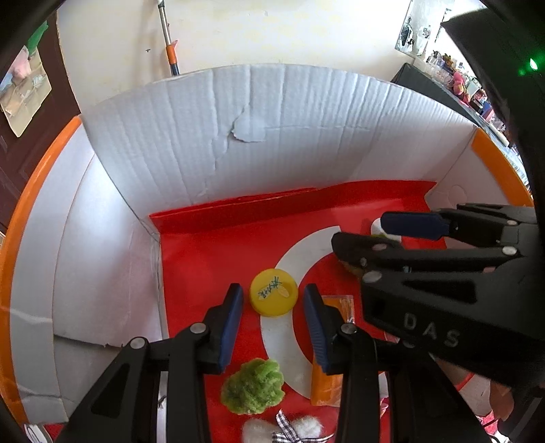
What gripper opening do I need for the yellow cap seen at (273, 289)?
1 inch.

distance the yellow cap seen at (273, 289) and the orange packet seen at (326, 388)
3 inches.

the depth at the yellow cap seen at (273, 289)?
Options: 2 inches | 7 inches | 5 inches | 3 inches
5 inches

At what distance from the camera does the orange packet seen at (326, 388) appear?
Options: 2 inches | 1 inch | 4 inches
4 inches

